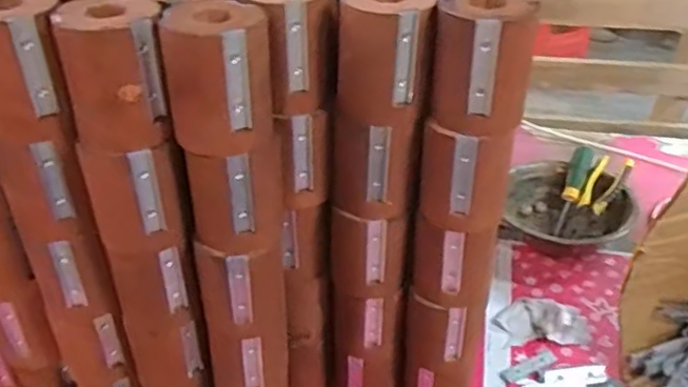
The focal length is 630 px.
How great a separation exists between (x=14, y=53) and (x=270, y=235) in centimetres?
24.5

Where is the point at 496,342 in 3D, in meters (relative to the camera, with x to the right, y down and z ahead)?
(0.203, 0.198, 0.829)

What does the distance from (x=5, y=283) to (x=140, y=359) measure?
15.6 centimetres

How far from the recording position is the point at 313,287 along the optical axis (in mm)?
676

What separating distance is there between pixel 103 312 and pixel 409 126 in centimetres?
35.0

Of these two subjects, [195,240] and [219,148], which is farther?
[195,240]

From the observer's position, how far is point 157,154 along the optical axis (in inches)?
19.89

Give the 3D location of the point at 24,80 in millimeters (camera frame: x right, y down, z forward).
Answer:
(-241, -85, 478)

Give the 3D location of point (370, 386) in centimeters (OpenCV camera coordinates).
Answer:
(3.1, 22.6, 73.1)

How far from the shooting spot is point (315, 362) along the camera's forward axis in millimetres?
726

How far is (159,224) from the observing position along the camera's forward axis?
54.4cm

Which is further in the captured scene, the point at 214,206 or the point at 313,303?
the point at 313,303

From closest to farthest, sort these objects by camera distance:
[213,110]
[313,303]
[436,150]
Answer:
1. [213,110]
2. [436,150]
3. [313,303]

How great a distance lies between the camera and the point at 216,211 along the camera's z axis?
528 mm

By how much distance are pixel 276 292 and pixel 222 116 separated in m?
0.197

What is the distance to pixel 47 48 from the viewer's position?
0.478 m

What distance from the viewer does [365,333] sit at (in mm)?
679

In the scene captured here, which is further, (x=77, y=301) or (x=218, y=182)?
(x=77, y=301)

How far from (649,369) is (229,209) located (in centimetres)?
55.8

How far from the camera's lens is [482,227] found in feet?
1.883

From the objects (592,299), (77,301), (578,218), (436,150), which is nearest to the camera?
(436,150)

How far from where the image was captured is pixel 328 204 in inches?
24.25

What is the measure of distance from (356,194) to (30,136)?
282mm
